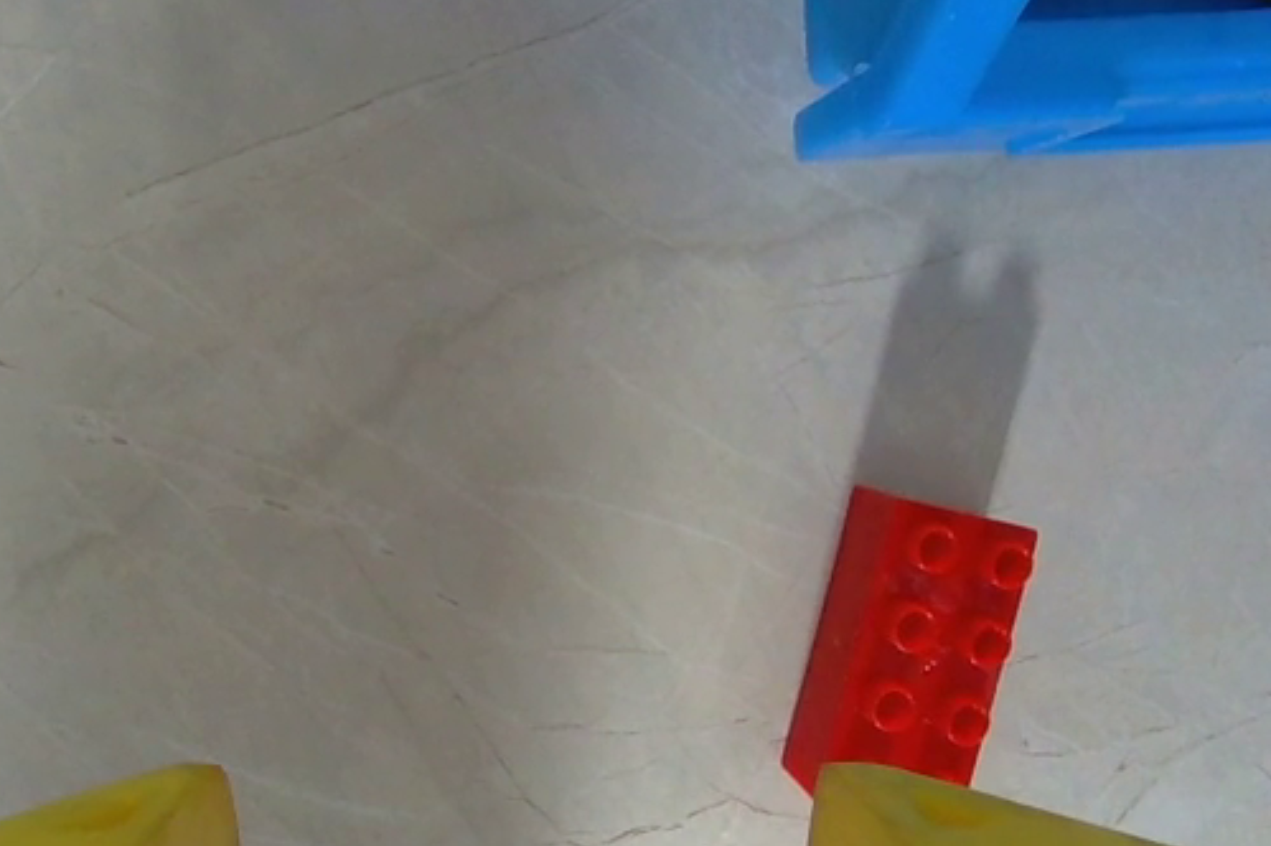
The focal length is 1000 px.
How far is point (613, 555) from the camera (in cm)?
20.6
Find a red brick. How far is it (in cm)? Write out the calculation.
Position in the image: (911, 644)
Edge pixels: (816, 632), (997, 680)
Size in the image = √((997 - 816)² + (680 - 632)²) = 187 px
Physical size ≈ 3.6 cm
Depth = focal length · physical size / size in the image = 1000 · 3.6 / 187 = 19.3 cm
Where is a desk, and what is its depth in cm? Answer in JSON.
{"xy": [224, 339], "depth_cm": 19.4}
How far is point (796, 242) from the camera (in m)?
0.20
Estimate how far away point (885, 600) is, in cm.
19.3
